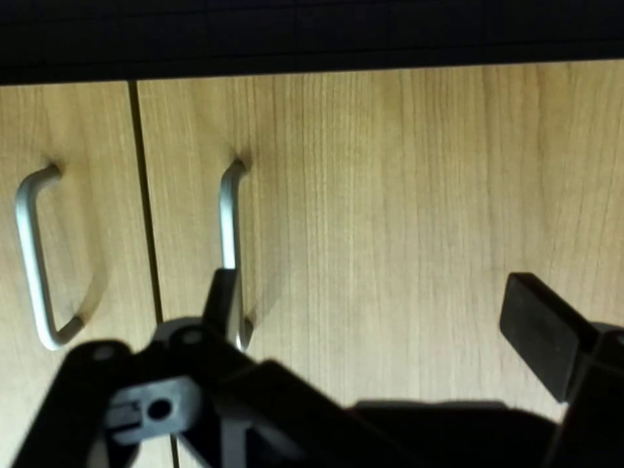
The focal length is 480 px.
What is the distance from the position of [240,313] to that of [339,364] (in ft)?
0.229

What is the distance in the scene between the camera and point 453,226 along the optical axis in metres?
0.265

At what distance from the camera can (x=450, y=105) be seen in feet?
0.811

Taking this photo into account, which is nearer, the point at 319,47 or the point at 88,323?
the point at 88,323

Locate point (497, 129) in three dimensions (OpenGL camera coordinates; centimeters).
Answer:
(9.3, 5.3, -25.0)

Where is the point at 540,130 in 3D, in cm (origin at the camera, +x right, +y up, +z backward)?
(11.4, 5.2, -24.9)

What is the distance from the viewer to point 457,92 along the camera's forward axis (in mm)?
245

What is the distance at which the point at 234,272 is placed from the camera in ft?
0.488

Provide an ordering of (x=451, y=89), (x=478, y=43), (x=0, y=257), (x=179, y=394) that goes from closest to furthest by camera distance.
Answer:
1. (x=179, y=394)
2. (x=451, y=89)
3. (x=0, y=257)
4. (x=478, y=43)

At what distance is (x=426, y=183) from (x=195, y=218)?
0.127 m

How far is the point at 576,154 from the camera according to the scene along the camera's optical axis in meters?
0.252

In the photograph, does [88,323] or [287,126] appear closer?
[287,126]

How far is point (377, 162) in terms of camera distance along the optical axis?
25.6cm

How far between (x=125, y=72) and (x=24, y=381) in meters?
0.373

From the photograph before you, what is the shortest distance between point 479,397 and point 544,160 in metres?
0.141

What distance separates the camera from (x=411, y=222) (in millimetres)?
265

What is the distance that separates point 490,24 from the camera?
51.7 centimetres

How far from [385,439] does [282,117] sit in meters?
0.201

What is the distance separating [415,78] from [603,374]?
0.591ft

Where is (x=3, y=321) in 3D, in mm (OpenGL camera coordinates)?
(-194, -55, -294)

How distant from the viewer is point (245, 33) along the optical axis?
20.87 inches

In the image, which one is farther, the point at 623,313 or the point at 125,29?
the point at 125,29

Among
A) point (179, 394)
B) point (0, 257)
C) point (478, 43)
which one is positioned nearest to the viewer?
point (179, 394)
